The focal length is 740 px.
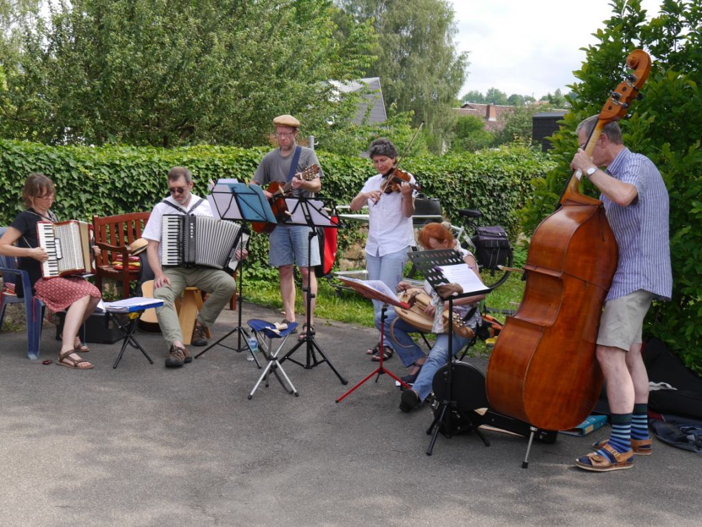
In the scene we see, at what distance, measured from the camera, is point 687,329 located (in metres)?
5.10

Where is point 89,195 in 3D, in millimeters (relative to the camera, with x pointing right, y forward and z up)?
(-2956, 8406, 771)

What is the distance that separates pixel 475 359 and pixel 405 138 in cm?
2427

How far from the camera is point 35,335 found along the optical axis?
21.5ft

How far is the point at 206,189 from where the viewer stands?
9.38 metres

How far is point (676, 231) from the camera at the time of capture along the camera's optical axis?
5.13 metres

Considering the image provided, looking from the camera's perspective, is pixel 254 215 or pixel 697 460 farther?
pixel 254 215

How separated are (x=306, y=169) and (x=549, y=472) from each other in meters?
3.87

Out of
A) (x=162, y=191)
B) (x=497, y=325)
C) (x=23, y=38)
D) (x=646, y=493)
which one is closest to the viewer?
(x=646, y=493)

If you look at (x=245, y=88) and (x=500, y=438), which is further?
(x=245, y=88)

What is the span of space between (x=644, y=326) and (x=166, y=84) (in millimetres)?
10977

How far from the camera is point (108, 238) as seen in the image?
839 cm

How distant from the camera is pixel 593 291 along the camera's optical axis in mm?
4289

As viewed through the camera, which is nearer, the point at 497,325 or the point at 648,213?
the point at 648,213

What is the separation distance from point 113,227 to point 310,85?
10.3 meters

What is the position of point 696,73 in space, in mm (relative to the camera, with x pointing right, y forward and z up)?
(2469, 5320, 1356)

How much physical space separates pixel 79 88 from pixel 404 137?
717 inches

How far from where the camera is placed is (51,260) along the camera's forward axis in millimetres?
6500

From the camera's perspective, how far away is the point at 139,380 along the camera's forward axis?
6.11m

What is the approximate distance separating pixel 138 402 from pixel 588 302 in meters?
3.32

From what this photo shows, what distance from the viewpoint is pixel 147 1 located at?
14219 millimetres

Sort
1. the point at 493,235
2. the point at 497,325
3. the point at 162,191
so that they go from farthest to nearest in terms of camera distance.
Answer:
the point at 493,235
the point at 162,191
the point at 497,325

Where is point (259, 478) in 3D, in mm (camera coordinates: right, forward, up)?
(-525, 4266, -1233)
